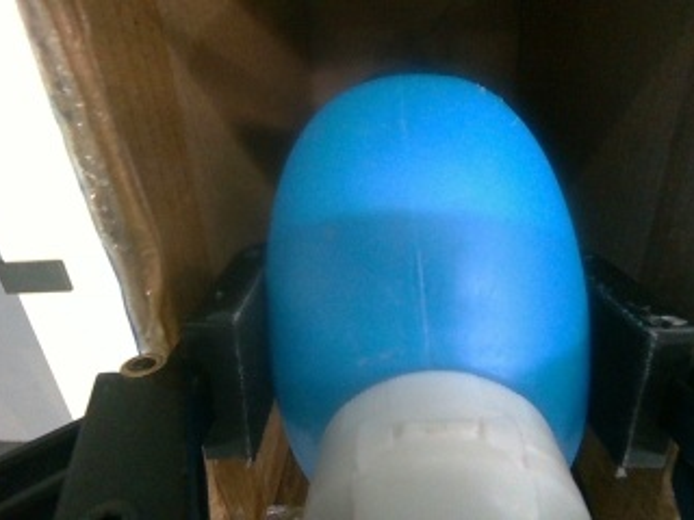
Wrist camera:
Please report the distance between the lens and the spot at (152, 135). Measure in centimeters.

8 centimeters

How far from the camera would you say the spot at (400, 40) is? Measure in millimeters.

203 millimeters

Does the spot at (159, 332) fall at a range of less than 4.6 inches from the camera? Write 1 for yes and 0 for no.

1

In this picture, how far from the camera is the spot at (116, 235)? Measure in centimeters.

7 centimeters

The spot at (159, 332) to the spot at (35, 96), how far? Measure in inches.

10 inches

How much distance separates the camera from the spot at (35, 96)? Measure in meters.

0.25 meters

